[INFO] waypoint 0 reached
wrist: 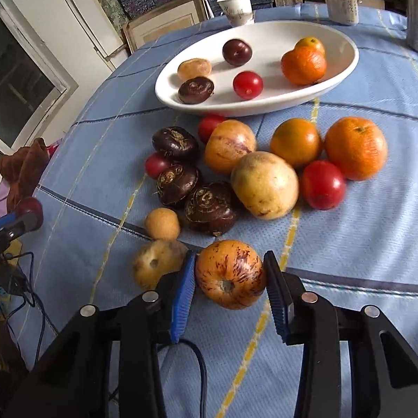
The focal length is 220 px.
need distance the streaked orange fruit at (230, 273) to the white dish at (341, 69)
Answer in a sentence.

The distance separating the streaked orange fruit at (230, 273) and the white dish at (341, 69) is roughly 20.7 cm.

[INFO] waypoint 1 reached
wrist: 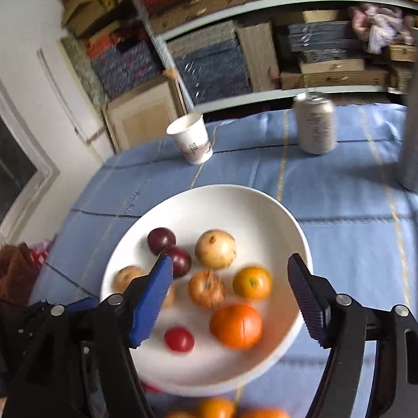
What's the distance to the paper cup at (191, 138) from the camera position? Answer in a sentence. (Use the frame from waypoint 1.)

The camera sees the paper cup at (191, 138) at a depth of 36.9 cm.

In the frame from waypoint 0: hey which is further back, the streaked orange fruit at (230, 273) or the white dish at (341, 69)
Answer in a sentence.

Of the two, the streaked orange fruit at (230, 273) and the white dish at (341, 69), the farther is the white dish.

